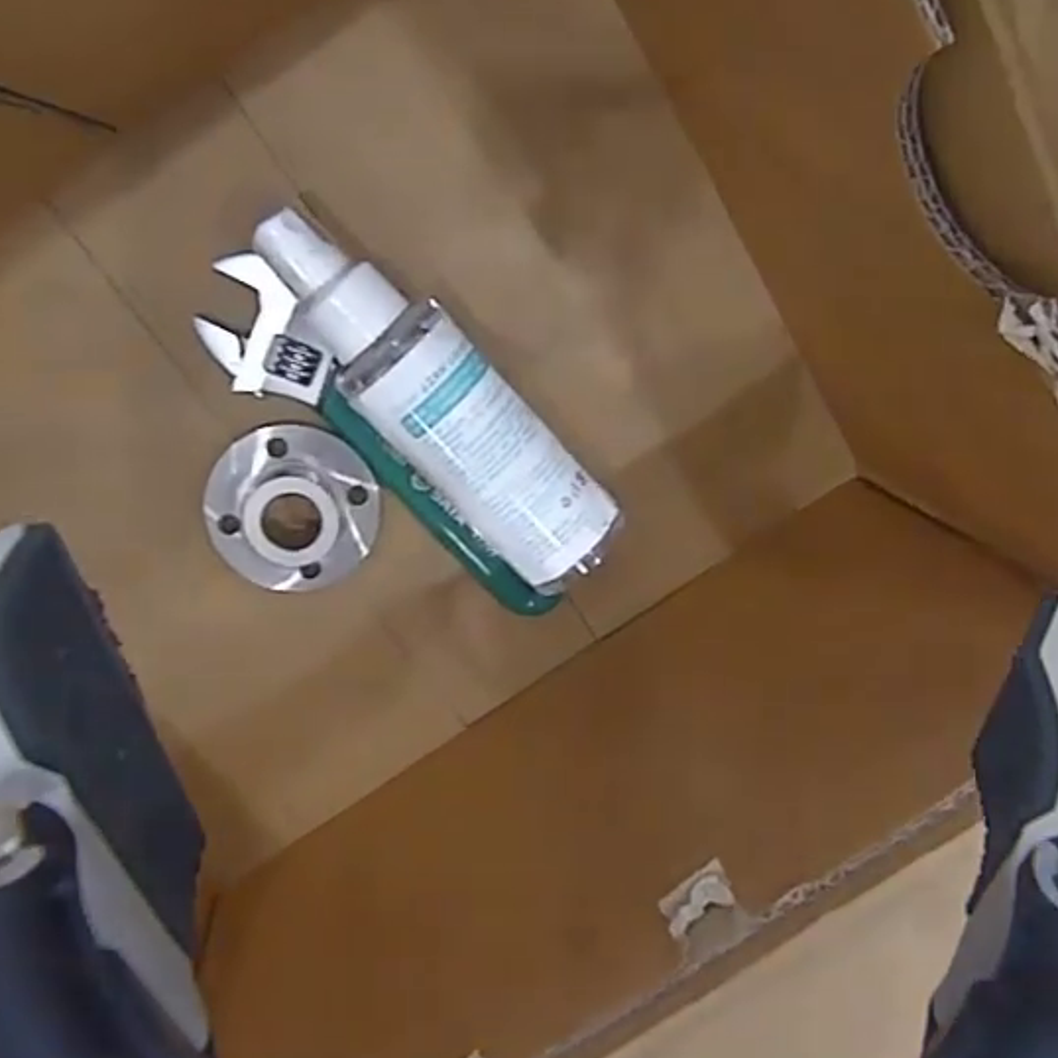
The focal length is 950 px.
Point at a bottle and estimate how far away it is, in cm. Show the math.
Position in the image: (410, 372)
Opposite edges: (264, 218), (595, 564)
Size in the image = √((595 − 264)² + (564 − 218)²) = 479 px
Real size ≈ 13.8 cm
Distance = focal length × real size ÷ size in the image = 950 × 13.8 ÷ 479 = 27.4 cm
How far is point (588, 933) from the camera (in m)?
0.240
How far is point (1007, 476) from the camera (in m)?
0.234
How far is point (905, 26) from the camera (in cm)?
16.5
